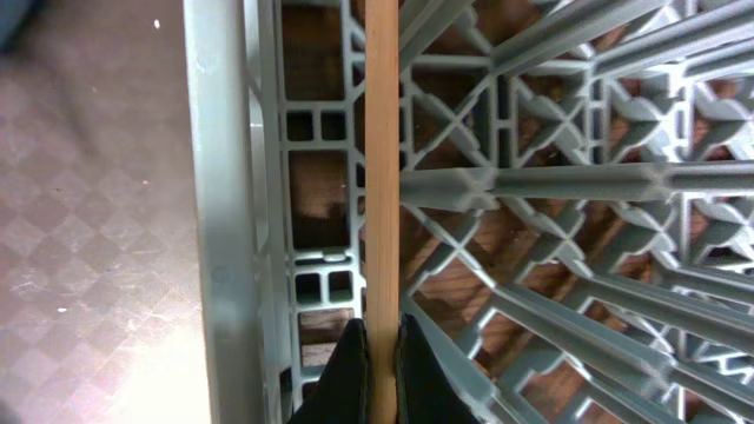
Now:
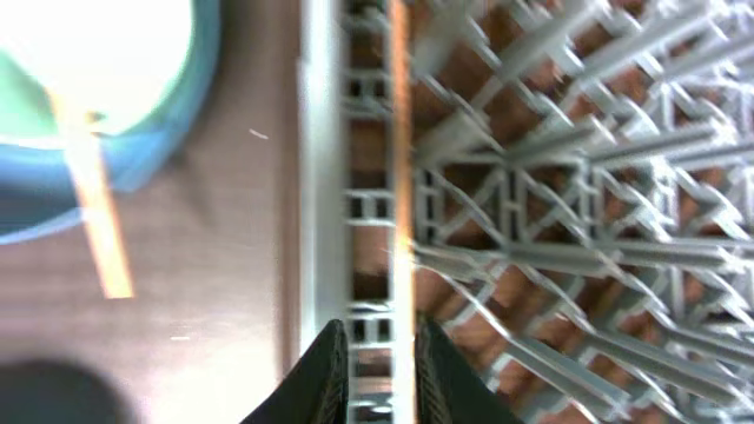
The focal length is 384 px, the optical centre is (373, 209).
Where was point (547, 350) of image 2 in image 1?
[541, 300]
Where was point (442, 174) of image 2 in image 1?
[413, 83]
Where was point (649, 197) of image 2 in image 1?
[663, 112]
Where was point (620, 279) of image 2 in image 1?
[623, 214]
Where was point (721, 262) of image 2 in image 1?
out of view
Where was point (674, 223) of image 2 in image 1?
[687, 147]
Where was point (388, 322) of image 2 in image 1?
[348, 275]
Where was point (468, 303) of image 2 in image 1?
[446, 248]
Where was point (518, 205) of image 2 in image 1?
[510, 122]
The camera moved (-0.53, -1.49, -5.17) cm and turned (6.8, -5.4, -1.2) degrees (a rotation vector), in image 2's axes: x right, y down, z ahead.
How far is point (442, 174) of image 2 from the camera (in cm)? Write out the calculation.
Same point in image 1: (413, 83)
Lens distortion: small
Corrected for the turn = (413, 83) rotated by (-6.8, 5.4, 1.2) degrees = (450, 132)
Parallax in y = 132 − 174 = -42 px
Pixels from centre = 132 − 209 = -77 px
Depth = (focal length × move down − pixels from centre × move ahead) ÷ parallax = (384 × (-1.49) − (-77) × (-5.17)) ÷ (-42) = (-572.16 − 398.09) ÷ (-42) = -970.25 ÷ (-42) = 23.1 cm
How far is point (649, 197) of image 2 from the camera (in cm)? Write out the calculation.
Same point in image 1: (663, 112)
Lens distortion: small
Corrected for the turn = (663, 112) rotated by (-6.8, 5.4, 1.2) degrees = (718, 160)
Parallax in x = 718 − 649 = 69 px
Pixels from centre = 718 − 373 = 345 px
Depth = (focal length × move right − pixels from centre × move ahead) ÷ parallax = (384 × (-0.53) − 345 × (-5.17)) ÷ 69 = (-203.52 − (-1783.65)) ÷ 69 = 1580.13 ÷ 69 = 22.9 cm
